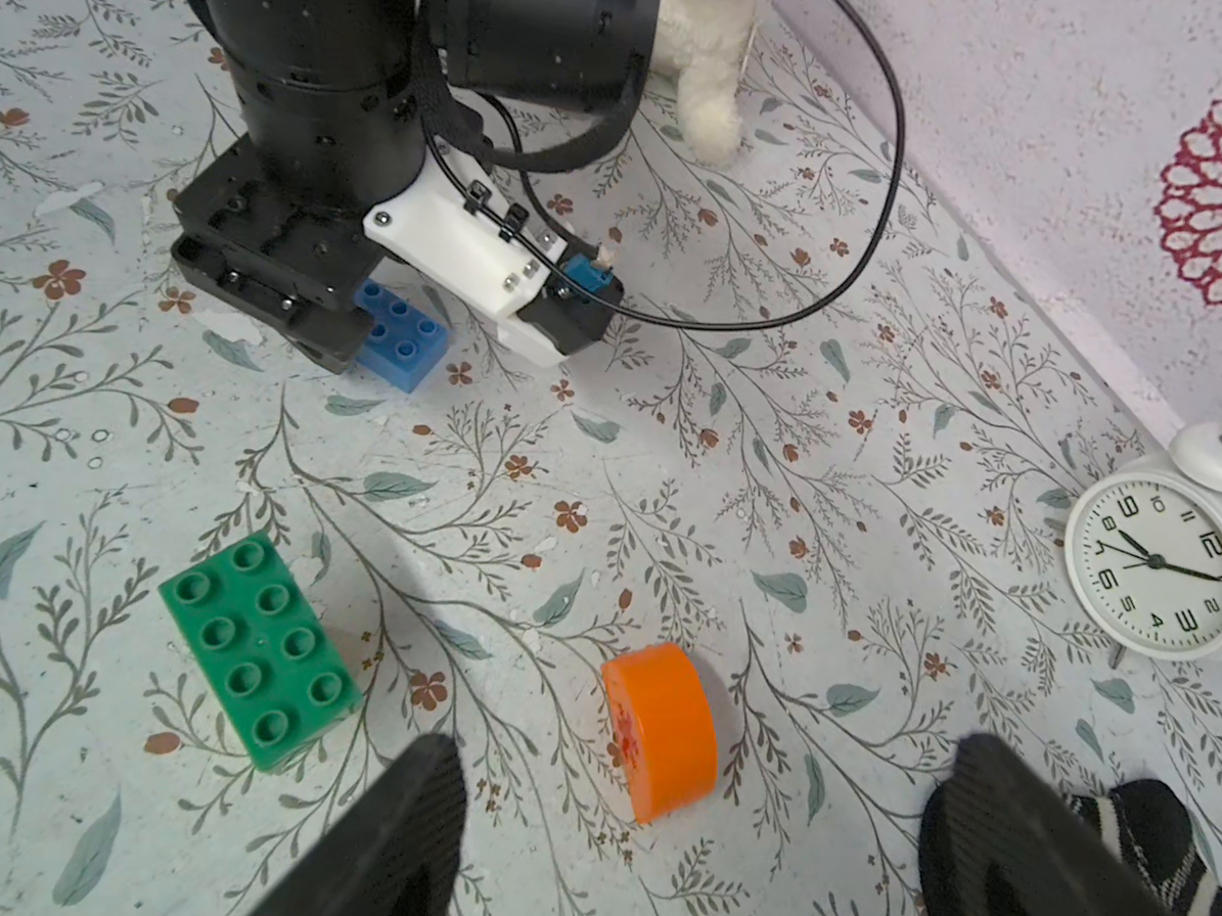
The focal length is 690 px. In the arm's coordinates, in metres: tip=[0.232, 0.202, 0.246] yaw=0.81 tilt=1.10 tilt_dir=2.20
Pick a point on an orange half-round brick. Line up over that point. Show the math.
Orange half-round brick: pixel (661, 731)
Going straight down, the gripper lands at: (514, 850)
Gap right in the picture: about 0.049 m
Gap up in the picture: about 0.040 m
Picture right, in the arm's axes = (cos(yaw), sin(yaw)) = (cos(0.81), sin(0.81)) = (0.689, 0.724)
Picture up, in the arm's axes = (-sin(yaw), cos(yaw)) = (-0.724, 0.689)
Move = gap right * picture right + gap up * picture up = 0.049 * (0.689, 0.724) + 0.040 * (-0.724, 0.689) = (0.005, 0.063) m
Target = tip + move = (0.232, 0.202) + (0.005, 0.063) = (0.237, 0.265) m
Distance to move = sqrt(0.005^2 + 0.063^2) = 0.063 m
Lined up to begin with (within 0.02 m)? 0.063 >= 0.02, so no
